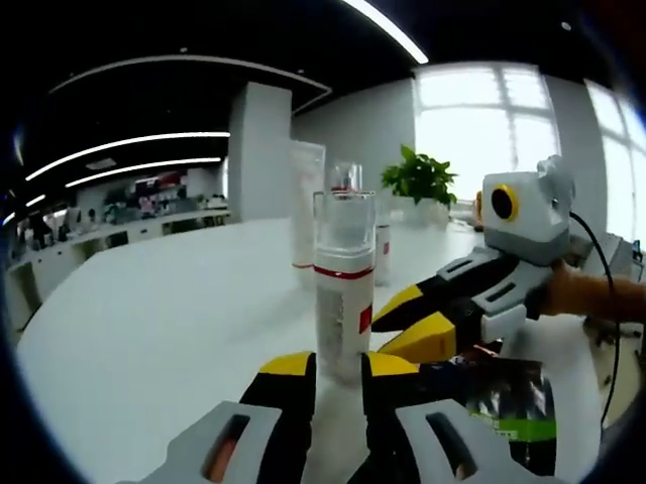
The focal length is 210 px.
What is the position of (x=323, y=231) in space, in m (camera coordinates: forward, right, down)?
(0.105, -0.005, -0.011)

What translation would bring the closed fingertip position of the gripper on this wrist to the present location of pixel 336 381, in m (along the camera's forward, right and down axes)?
(0.003, 0.005, 0.036)

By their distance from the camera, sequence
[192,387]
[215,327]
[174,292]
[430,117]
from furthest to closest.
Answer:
1. [430,117]
2. [174,292]
3. [215,327]
4. [192,387]

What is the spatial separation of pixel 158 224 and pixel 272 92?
89.34 inches

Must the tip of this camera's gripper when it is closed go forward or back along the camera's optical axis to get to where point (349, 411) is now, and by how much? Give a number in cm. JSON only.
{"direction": "back", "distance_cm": 2.2}

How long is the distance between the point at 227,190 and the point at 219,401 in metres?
3.246

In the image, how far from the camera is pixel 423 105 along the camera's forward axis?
1890 millimetres

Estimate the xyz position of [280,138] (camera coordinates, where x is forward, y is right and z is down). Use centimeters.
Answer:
(258.4, -73.7, -160.9)

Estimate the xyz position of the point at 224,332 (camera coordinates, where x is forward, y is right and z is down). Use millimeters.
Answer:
(173, -102, 73)

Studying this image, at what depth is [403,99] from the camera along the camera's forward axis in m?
2.019

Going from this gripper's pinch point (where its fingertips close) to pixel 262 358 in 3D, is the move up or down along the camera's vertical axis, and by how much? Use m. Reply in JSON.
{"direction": "down", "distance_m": 0.030}

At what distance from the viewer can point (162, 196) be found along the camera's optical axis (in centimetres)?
345.2

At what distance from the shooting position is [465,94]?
1.493 meters

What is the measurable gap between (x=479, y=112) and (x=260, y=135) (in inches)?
105.32

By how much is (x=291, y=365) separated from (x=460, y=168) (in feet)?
7.935

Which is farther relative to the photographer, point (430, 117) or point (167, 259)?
point (430, 117)

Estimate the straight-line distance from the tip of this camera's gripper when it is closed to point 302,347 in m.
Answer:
0.052

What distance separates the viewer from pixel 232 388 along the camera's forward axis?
112 mm

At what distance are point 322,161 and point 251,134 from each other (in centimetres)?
272.4

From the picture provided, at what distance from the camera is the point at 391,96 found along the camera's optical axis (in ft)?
6.931

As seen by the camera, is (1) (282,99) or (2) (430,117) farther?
(1) (282,99)

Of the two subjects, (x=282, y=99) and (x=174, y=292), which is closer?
(x=174, y=292)

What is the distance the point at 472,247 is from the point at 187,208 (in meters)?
3.745

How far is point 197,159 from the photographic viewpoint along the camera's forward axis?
4111 millimetres

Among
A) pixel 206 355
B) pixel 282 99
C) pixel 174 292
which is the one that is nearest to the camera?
pixel 206 355

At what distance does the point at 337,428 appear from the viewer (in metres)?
0.091

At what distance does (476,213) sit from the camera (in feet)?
3.178
